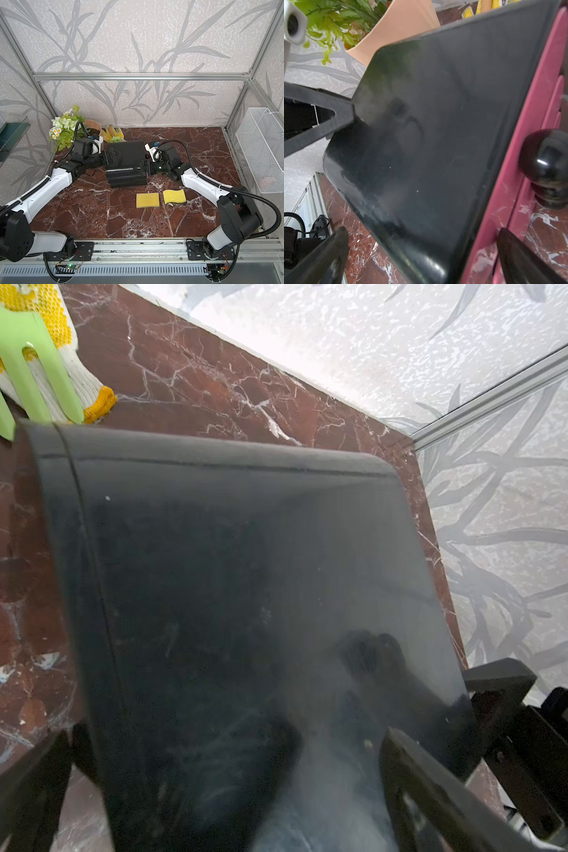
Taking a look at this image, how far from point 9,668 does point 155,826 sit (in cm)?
18.7

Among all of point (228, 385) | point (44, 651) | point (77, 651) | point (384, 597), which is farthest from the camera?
point (228, 385)

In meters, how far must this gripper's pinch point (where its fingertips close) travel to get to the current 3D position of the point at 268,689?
0.022

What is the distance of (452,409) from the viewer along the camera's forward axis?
2.504ft

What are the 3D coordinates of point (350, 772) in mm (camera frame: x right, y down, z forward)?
(23, 69, 122)

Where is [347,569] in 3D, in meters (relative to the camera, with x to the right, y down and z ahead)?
(0.028, 0.001, 0.156)

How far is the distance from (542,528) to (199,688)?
0.782m

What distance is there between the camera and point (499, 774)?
0.239 meters

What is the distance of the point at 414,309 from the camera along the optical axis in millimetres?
500

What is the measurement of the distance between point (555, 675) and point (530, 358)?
0.534 metres

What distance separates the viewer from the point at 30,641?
0.635 ft

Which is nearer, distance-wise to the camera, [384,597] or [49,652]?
[384,597]

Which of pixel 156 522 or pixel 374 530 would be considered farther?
pixel 374 530

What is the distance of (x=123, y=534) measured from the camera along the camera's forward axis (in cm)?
8.4

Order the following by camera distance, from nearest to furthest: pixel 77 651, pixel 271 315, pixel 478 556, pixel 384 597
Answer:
1. pixel 77 651
2. pixel 384 597
3. pixel 271 315
4. pixel 478 556

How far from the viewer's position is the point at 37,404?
0.718 ft

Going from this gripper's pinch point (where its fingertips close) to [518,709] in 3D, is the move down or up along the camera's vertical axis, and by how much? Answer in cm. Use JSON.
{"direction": "down", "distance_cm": 3.5}

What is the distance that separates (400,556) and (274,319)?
41.1 cm

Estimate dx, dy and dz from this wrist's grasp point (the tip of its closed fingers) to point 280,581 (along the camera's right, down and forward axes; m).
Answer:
(0.016, -0.045, 0.029)

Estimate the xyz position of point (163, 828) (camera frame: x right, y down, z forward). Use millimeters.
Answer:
(-29, 60, 74)

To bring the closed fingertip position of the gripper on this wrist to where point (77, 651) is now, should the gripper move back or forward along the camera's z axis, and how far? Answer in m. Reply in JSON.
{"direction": "back", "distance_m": 0.025}

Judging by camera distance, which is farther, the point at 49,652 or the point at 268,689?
the point at 49,652

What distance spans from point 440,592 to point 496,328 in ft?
1.358

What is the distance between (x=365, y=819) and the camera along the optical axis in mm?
121

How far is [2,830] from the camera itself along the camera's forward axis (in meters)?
0.058

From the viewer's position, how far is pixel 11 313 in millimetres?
210

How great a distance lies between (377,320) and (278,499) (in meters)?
0.496
